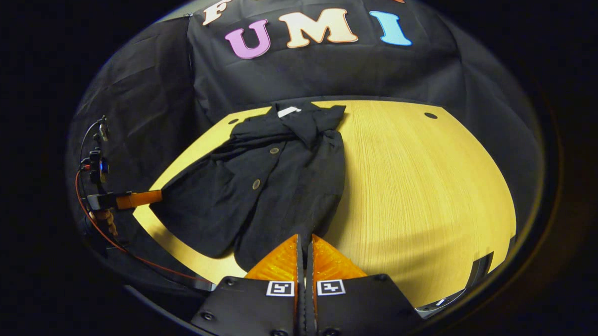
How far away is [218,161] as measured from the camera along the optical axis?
1.242ft

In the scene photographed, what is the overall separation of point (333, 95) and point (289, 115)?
42.2cm

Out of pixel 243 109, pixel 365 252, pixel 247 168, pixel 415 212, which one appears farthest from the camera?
pixel 243 109

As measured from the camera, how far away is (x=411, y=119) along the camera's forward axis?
1.479 feet

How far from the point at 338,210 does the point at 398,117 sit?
0.458 metres

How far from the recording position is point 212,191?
0.310 m

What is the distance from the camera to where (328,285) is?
0.201ft

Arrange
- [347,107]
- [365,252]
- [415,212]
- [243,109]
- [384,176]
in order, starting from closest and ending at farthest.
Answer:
[365,252] → [415,212] → [384,176] → [347,107] → [243,109]

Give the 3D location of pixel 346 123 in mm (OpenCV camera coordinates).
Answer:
(144, -156, 470)

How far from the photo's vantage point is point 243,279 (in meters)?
0.065

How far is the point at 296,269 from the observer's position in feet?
0.279

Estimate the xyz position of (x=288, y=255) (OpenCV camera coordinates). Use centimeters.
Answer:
(-0.8, 7.3, 10.4)

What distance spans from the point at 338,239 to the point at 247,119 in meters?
0.613

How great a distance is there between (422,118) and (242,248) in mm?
692

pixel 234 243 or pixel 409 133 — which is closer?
pixel 234 243

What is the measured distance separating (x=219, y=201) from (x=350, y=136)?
0.352 m

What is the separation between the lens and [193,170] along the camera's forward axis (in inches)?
13.53

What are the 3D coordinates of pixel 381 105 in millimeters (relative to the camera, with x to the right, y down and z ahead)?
(341, -305, 577)

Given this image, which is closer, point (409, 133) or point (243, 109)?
point (409, 133)

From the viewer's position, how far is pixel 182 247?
21.3 centimetres

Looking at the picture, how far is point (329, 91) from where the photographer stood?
809 mm

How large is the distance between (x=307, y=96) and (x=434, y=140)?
71.8cm

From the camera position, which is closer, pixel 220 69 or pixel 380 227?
pixel 380 227
